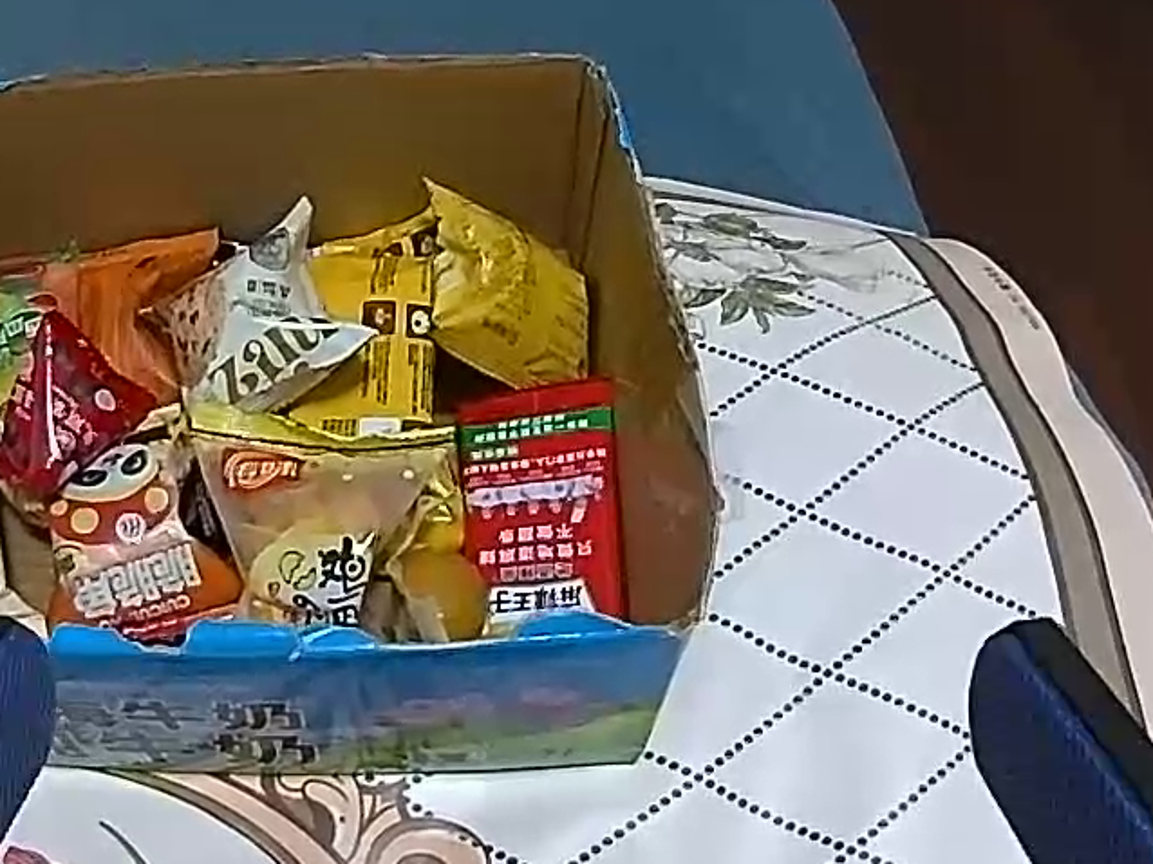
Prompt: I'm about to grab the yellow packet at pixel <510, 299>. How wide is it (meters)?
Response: 0.06 m

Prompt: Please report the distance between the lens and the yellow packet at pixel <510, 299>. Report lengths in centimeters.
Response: 42 cm

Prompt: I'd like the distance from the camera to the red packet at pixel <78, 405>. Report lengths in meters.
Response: 0.39 m

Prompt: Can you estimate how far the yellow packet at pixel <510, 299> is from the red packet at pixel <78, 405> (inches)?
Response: 7 in

